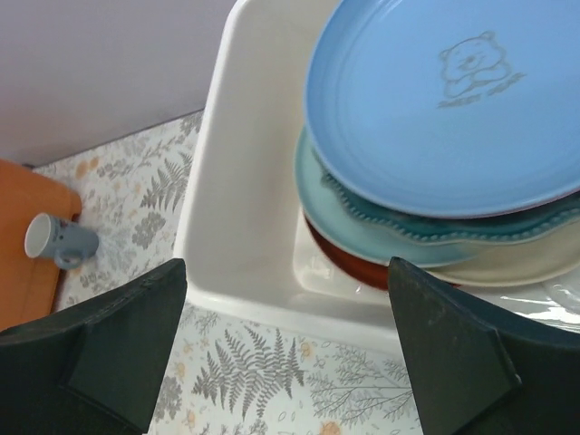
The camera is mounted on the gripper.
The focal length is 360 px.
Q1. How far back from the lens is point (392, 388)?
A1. 329 mm

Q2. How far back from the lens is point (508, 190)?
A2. 168 mm

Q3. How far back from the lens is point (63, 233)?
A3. 546 mm

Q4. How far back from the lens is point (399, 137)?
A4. 214 mm

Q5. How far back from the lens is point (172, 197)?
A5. 545 mm

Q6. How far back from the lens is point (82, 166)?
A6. 697 mm

